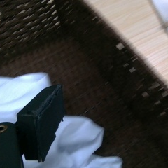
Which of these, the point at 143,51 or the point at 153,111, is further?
the point at 143,51

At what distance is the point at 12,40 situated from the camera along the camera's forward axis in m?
0.30

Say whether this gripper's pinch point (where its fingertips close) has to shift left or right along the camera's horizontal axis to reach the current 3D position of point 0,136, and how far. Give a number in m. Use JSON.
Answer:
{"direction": "left", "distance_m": 0.058}

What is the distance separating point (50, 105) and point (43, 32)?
0.883ft

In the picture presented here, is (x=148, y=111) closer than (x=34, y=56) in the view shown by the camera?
Yes

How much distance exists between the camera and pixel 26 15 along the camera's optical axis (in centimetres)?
27.4

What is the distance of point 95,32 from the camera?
194 millimetres

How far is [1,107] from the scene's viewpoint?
19.1cm

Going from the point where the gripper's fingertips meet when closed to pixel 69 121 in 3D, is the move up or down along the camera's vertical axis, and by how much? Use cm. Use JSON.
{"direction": "down", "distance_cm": 3.6}

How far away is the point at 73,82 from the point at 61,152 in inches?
4.69

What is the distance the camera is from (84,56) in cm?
28.6

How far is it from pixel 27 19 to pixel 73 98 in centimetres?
16.2

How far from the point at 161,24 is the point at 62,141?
31.9cm

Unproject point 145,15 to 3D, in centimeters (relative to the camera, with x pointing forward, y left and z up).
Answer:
(34.2, -14.5, 16.2)

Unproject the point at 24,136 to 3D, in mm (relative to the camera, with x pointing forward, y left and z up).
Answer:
(70, 26, -23)

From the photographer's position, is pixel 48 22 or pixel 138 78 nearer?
pixel 138 78

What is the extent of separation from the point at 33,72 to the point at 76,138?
0.498 ft

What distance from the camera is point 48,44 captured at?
30.8 centimetres

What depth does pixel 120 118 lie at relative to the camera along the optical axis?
23.0cm

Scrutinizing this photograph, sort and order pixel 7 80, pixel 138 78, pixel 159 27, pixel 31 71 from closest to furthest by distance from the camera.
pixel 138 78 < pixel 7 80 < pixel 31 71 < pixel 159 27

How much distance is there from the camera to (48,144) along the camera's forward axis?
0.08 m

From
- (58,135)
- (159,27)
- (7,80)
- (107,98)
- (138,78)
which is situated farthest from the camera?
(159,27)

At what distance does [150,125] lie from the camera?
0.633ft

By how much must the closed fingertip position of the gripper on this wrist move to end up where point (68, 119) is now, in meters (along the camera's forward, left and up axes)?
(0.070, 0.043, -0.034)

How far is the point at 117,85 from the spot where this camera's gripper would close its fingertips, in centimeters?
11.6

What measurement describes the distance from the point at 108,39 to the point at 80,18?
65 millimetres

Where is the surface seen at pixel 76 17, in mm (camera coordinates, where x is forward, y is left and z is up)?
(227, 10, 97)
